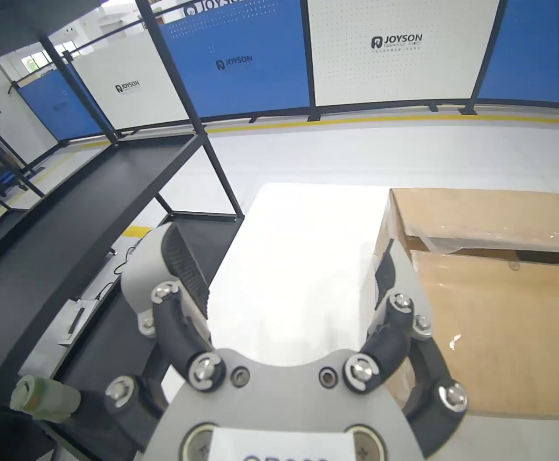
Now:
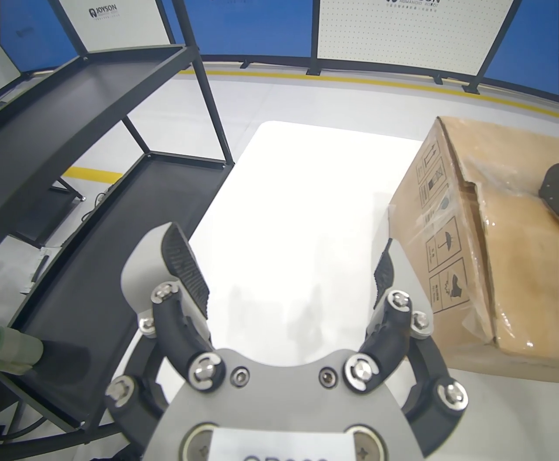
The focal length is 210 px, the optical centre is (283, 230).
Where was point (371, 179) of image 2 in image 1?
[359, 228]
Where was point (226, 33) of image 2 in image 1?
[233, 96]
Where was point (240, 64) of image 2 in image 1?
[248, 120]
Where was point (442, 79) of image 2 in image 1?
[437, 106]
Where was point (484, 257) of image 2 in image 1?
hidden
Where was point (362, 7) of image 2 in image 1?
[350, 57]
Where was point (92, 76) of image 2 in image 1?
[125, 160]
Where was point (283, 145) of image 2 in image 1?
[281, 203]
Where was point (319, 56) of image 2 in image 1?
[317, 104]
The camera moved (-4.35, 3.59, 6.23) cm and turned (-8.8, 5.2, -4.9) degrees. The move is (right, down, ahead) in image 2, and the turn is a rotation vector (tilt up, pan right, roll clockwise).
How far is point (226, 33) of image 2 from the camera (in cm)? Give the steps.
In image 1: (233, 96)
Lens distortion: too large to triangulate
Depth by eye ≈ 192.8 cm
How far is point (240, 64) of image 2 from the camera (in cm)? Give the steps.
In image 1: (248, 120)
Lens distortion: too large to triangulate
Depth by eye ≈ 221.4 cm
